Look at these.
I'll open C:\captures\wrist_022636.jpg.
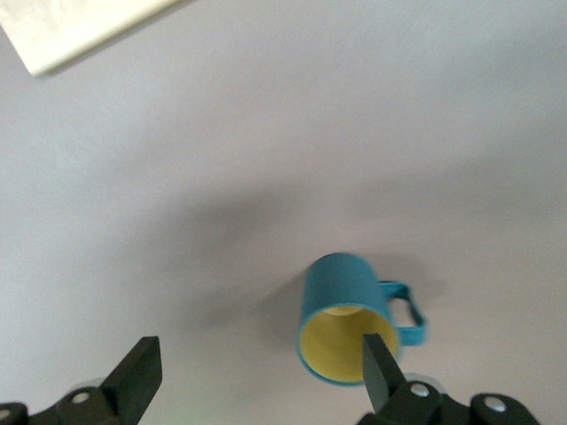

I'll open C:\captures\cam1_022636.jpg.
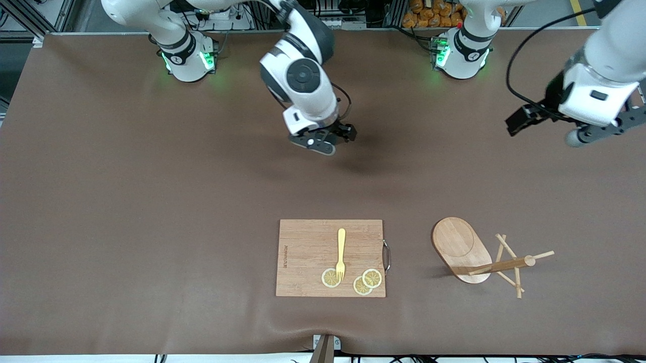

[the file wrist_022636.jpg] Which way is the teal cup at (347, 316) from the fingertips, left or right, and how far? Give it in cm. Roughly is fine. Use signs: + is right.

+7

